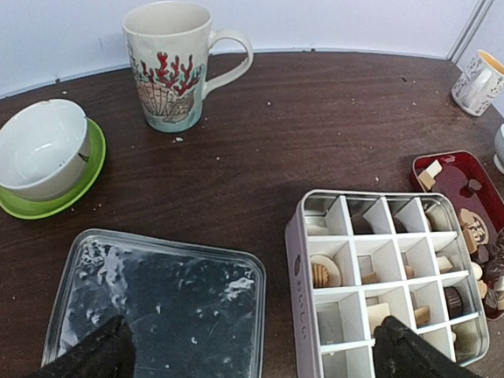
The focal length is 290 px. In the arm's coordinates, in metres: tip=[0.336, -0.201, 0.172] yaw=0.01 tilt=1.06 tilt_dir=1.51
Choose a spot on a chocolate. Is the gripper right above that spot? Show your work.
Chocolate: pixel (454, 302)
Where the gripper would land: (229, 356)
Offset right in the image ≈ 0.229 m
Offset up in the image ≈ 0.034 m
Image right, in the arm's axes = (cos(yaw), sin(yaw)) = (cos(0.01), sin(0.01)) = (1.000, 0.010)
Image up, in the arm's axes = (-sin(yaw), cos(yaw)) = (-0.010, 1.000)
Move = offset right × image right + offset up × image up = 0.229 × (1.000, 0.010) + 0.034 × (-0.010, 1.000) = (0.229, 0.036) m
Goal = tip + move = (0.336, -0.201) + (0.229, 0.036) = (0.565, -0.165) m
Length of the move = √(0.229² + 0.036²) = 0.232 m
Lined up (within 0.02 m)? 0.232 ≥ 0.02, so no
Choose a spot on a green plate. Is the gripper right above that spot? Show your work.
Green plate: pixel (22, 208)
Where the gripper would land: (229, 356)
Offset right in the image ≈ -0.232 m
Offset up in the image ≈ 0.111 m
Image right, in the arm's axes = (cos(yaw), sin(yaw)) = (cos(0.01), sin(0.01)) = (1.000, 0.010)
Image up, in the arm's axes = (-sin(yaw), cos(yaw)) = (-0.010, 1.000)
Move = offset right × image right + offset up × image up = -0.232 × (1.000, 0.010) + 0.111 × (-0.010, 1.000) = (-0.233, 0.109) m
Goal = tip + move = (0.336, -0.201) + (-0.233, 0.109) = (0.103, -0.092) m
Length of the move = √((-0.233)² + 0.109²) = 0.257 m
Lined up (within 0.02 m)? 0.257 ≥ 0.02, so no
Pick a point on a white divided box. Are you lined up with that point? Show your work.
White divided box: pixel (415, 228)
Where the gripper would land: (229, 356)
Offset right in the image ≈ 0.185 m
Offset up in the image ≈ 0.114 m
Image right, in the arm's axes = (cos(yaw), sin(yaw)) = (cos(0.01), sin(0.01)) = (1.000, 0.010)
Image up, in the arm's axes = (-sin(yaw), cos(yaw)) = (-0.010, 1.000)
Move = offset right × image right + offset up × image up = 0.185 × (1.000, 0.010) + 0.114 × (-0.010, 1.000) = (0.184, 0.116) m
Goal = tip + move = (0.336, -0.201) + (0.184, 0.116) = (0.520, -0.085) m
Length of the move = √(0.184² + 0.116²) = 0.218 m
Lined up (within 0.02 m)? 0.218 ≥ 0.02, so no
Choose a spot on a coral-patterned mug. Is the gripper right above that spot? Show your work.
Coral-patterned mug: pixel (171, 38)
Where the gripper would land: (229, 356)
Offset right in the image ≈ -0.074 m
Offset up in the image ≈ 0.232 m
Image right, in the arm's axes = (cos(yaw), sin(yaw)) = (cos(0.01), sin(0.01)) = (1.000, 0.010)
Image up, in the arm's axes = (-sin(yaw), cos(yaw)) = (-0.010, 1.000)
Move = offset right × image right + offset up × image up = -0.074 × (1.000, 0.010) + 0.232 × (-0.010, 1.000) = (-0.076, 0.231) m
Goal = tip + move = (0.336, -0.201) + (-0.076, 0.231) = (0.260, 0.030) m
Length of the move = √((-0.076)² + 0.231²) = 0.243 m
Lined up (within 0.02 m)? 0.243 ≥ 0.02, so no
